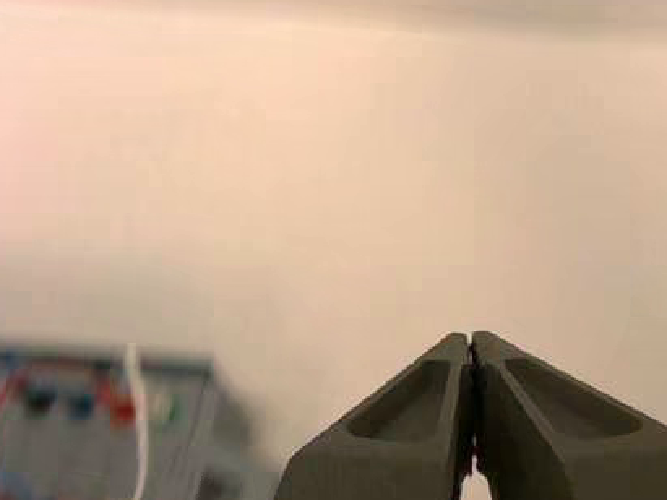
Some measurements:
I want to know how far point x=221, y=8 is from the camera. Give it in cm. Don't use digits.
sixty-three centimetres
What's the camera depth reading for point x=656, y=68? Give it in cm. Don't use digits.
fifty-six centimetres
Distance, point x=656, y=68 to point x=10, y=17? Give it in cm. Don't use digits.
fifty-eight centimetres
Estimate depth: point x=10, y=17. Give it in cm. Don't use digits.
sixty-seven centimetres
